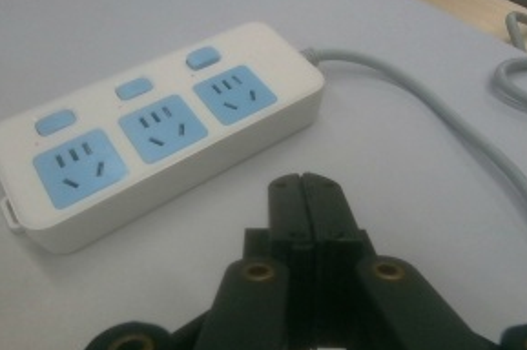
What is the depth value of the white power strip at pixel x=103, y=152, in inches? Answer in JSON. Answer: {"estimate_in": 7.3}
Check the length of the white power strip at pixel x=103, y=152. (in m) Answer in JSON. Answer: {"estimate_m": 0.168}
